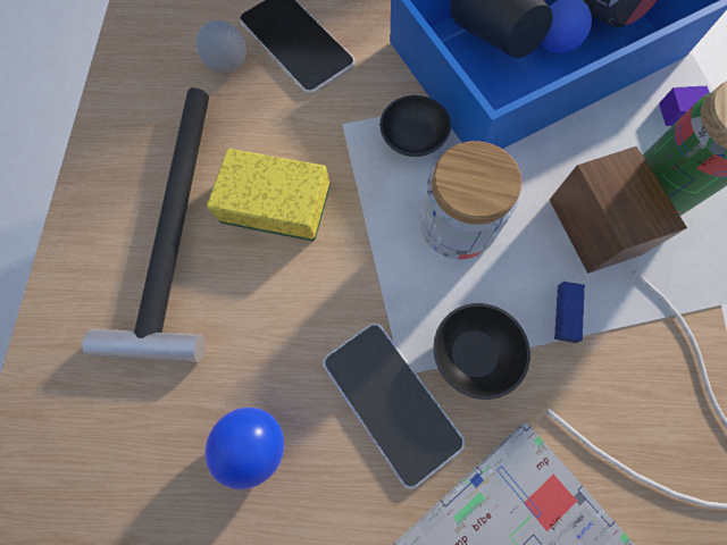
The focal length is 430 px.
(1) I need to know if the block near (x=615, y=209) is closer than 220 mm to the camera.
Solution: No.
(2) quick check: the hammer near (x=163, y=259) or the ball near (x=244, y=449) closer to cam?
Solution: The ball is nearer.
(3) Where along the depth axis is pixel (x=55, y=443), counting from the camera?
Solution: About 415 mm.
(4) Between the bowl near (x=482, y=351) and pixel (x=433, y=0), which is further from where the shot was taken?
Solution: Pixel (x=433, y=0) lies farther out.
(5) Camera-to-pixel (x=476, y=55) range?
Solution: The depth is 532 mm.
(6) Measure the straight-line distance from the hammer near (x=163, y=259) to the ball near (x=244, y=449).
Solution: roughly 213 mm
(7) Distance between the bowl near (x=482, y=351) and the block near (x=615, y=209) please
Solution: Approximately 177 mm.
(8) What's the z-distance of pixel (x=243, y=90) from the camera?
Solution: 534 mm, roughly.
